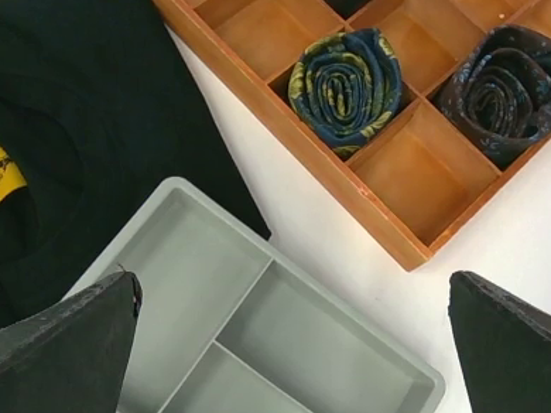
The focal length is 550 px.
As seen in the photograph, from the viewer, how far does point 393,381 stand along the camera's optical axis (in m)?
0.393

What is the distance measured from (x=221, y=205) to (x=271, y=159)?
64mm

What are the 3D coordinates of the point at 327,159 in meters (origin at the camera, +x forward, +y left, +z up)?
(0.394, -0.037, 0.034)

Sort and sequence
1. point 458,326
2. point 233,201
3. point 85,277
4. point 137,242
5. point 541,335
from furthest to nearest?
point 233,201
point 137,242
point 85,277
point 458,326
point 541,335

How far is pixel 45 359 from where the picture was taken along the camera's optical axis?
9.6cm

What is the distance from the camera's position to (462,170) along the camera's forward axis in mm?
427

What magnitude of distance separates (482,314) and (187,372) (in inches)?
11.10

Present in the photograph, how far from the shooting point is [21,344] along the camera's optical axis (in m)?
0.094

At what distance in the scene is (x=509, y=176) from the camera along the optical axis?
1.303 ft

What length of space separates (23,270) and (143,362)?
100 millimetres

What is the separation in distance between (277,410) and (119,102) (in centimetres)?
25.0

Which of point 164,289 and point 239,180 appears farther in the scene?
point 239,180

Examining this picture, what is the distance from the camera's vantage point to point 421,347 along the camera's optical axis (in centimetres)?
40.5

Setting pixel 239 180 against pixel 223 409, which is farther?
pixel 239 180

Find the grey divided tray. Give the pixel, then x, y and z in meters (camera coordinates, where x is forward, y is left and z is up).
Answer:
[314, 352], at (0.389, -0.028, -0.104)

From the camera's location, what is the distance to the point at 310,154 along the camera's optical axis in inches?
16.30

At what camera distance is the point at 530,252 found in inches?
17.04

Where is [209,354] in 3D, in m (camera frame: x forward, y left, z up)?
(0.376, 0.045, -0.101)
